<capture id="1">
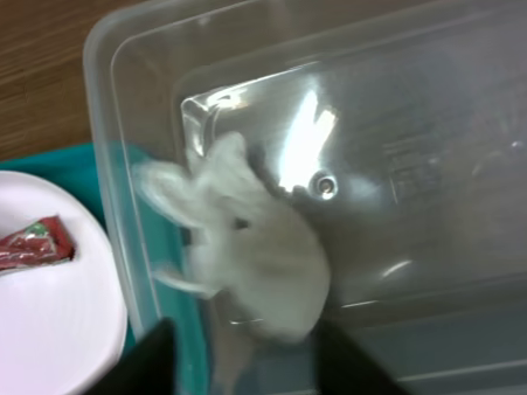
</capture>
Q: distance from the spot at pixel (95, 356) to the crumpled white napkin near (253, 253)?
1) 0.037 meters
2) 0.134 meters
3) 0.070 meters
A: 2
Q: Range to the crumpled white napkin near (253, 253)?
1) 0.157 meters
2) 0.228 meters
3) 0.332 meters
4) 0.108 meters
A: 2
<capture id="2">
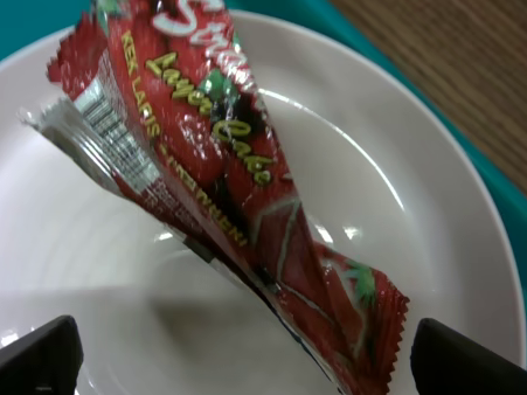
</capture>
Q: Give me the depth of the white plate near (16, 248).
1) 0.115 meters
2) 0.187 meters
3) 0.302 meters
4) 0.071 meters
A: 1
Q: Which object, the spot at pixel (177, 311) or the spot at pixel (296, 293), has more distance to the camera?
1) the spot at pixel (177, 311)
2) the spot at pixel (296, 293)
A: 1
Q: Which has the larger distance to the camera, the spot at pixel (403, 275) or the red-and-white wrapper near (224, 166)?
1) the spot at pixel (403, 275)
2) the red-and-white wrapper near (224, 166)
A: 1
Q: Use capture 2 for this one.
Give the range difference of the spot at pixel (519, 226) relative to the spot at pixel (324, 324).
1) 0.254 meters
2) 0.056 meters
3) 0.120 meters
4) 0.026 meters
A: 4
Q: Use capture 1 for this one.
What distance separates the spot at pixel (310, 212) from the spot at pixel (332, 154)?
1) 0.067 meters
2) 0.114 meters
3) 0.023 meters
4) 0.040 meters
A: 4
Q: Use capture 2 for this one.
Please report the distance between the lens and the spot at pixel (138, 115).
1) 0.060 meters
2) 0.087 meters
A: 2
